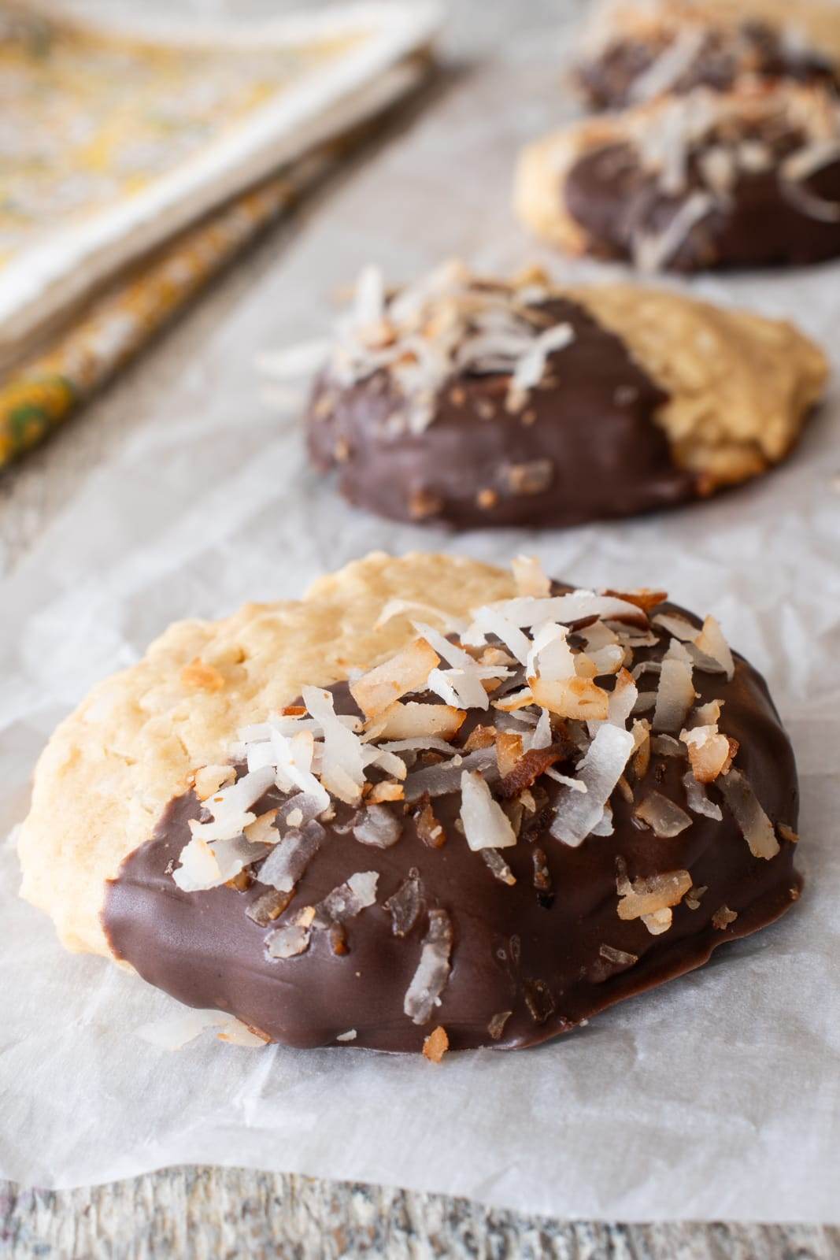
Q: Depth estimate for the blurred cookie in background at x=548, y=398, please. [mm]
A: 262
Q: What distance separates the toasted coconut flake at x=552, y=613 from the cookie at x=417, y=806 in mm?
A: 27
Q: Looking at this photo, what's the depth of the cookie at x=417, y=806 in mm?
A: 182
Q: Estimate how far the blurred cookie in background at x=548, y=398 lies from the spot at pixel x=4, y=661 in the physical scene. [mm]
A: 77
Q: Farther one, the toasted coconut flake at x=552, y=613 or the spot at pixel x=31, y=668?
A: spot at pixel x=31, y=668
